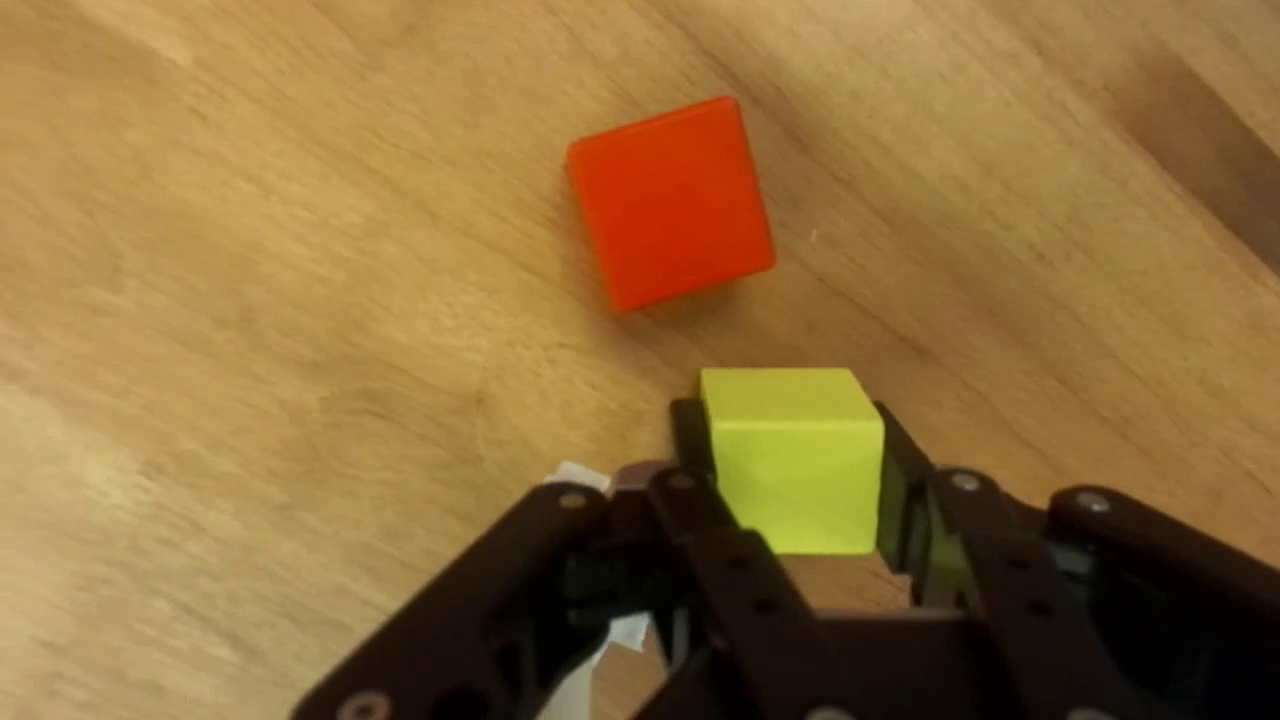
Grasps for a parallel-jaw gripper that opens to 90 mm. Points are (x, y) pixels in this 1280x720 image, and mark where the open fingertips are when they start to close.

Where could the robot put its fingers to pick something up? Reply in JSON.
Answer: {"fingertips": [[532, 247], [782, 167]]}

